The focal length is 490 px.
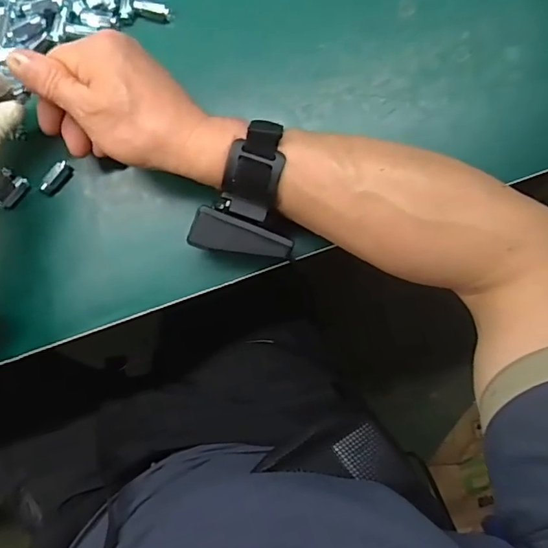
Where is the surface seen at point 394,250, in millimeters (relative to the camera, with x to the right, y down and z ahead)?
(80, -16, 327)

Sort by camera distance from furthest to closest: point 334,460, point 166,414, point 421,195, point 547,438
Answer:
point 166,414 > point 334,460 > point 421,195 > point 547,438

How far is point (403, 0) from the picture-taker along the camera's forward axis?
0.379 metres

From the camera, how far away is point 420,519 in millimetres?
264

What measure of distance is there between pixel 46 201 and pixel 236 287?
21.5 centimetres

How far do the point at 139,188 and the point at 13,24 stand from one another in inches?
6.02

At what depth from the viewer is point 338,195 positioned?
1.021 ft

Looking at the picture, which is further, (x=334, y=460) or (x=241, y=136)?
(x=334, y=460)

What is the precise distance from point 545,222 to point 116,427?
0.439 metres

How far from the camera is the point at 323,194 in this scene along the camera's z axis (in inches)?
12.33

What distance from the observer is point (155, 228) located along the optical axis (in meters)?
0.381

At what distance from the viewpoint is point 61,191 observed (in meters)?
0.388

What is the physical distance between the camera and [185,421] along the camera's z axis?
0.520 meters

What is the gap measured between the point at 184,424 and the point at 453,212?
1.166 feet

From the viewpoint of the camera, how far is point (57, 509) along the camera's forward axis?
0.533m

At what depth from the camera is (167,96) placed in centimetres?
31.2

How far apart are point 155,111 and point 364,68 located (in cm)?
17.1

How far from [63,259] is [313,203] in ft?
0.672

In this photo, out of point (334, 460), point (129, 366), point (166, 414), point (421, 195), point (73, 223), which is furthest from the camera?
point (129, 366)

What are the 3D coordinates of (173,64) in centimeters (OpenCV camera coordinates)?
(-8.0, -16.6, 39.2)

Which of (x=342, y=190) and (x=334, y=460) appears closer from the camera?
(x=342, y=190)

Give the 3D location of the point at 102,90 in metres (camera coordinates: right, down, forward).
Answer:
(-0.107, -0.114, 0.308)

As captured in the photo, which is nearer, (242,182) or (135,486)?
(242,182)
